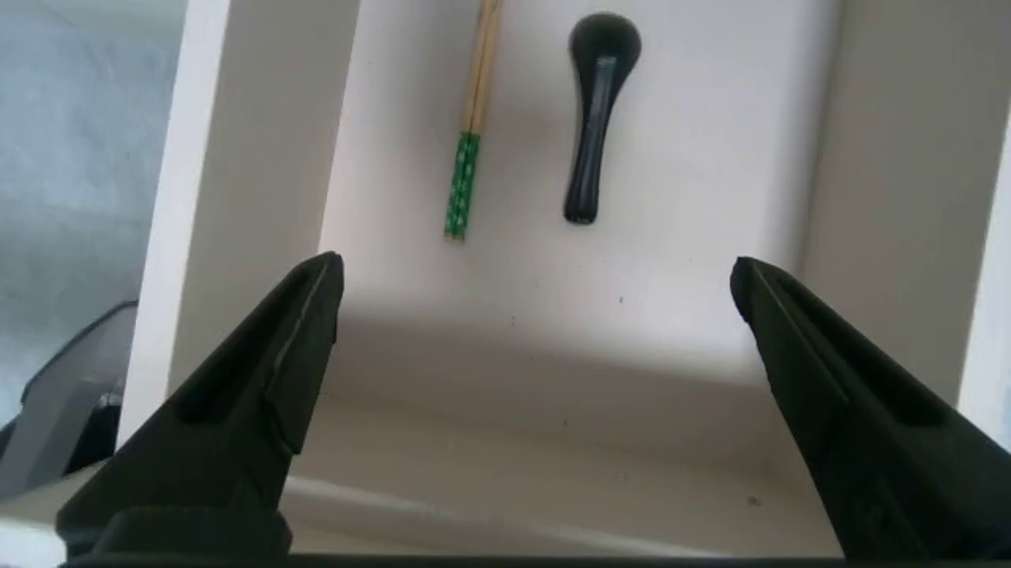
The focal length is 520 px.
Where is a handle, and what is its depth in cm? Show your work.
Pixel: (585, 188)
Edges: (578, 223), (602, 58)
Apparent size = sqrt((602 - 578)^2 + (223 - 58)^2) = 167 px
Actual size ≈ 11.0 cm
Distance = focal length * actual size / apparent size = 520 * 11.0 / 167 = 34.3 cm
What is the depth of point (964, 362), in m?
0.223
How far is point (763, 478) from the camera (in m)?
0.339
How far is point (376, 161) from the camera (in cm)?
36.2
